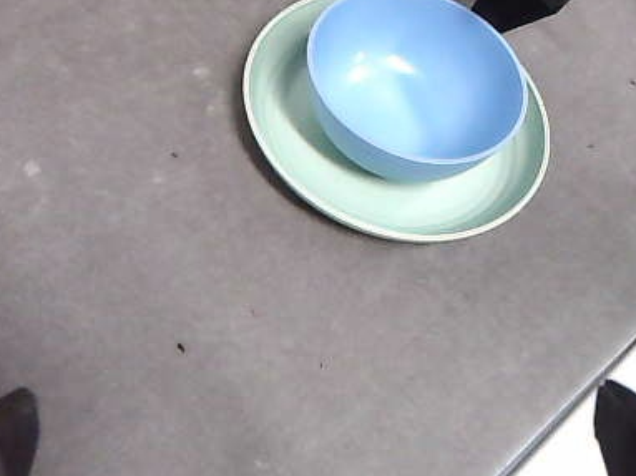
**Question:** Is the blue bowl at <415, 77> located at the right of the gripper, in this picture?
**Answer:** yes

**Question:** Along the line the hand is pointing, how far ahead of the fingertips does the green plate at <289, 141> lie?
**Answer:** Something like 13.8 in.

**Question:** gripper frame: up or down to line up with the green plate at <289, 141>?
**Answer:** Move the gripper down.

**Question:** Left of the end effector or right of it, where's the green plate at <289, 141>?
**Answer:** Left!

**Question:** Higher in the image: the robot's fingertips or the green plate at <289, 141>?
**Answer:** In the image, the green plate at <289, 141> appears higher than the robot's fingertips.

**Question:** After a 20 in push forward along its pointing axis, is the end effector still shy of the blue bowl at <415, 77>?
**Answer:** no

